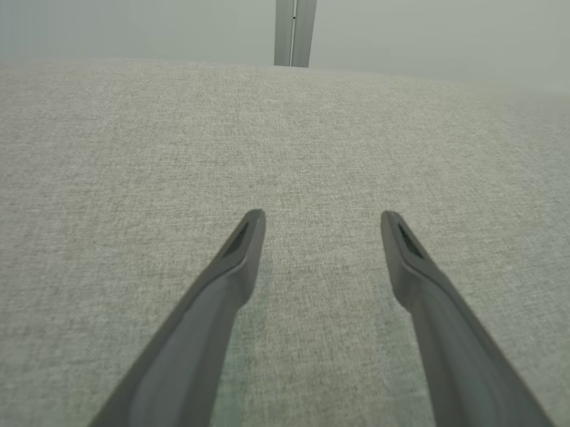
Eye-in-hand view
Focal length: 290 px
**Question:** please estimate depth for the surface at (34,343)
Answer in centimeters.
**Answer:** about 10 centimeters

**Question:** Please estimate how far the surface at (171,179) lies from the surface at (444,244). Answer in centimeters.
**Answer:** about 14 centimeters

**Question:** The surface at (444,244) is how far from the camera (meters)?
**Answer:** about 0.13 meters

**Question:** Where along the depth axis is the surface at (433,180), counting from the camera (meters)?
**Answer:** about 0.16 meters

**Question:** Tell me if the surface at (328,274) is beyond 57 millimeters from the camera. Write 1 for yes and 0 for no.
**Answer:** 1

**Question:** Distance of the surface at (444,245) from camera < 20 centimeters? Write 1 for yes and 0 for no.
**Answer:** 1

